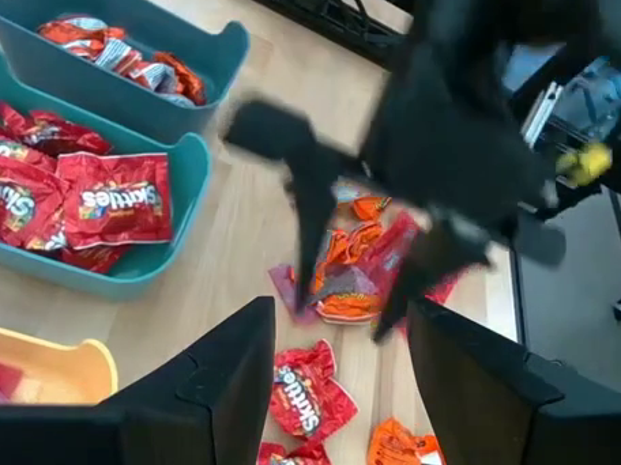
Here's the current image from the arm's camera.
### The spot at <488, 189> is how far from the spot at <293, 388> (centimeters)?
Approximately 25.2cm

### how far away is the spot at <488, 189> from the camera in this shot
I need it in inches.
Approximately 6.8in

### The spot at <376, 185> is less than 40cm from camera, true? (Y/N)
Y

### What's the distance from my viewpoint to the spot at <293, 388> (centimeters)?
Approximately 36.1cm

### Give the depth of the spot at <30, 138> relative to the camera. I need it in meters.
Approximately 0.337m

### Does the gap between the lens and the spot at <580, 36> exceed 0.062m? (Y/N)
Y

